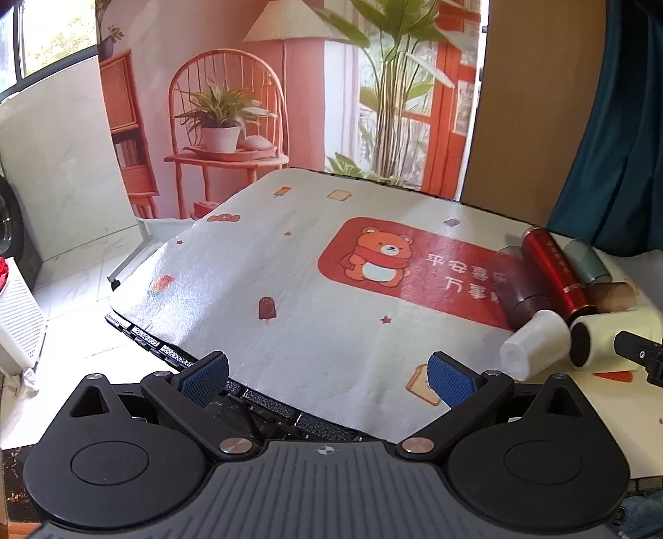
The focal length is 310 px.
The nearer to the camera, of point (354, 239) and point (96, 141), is point (354, 239).
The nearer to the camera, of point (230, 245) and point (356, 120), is point (230, 245).
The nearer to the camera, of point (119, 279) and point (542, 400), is point (542, 400).
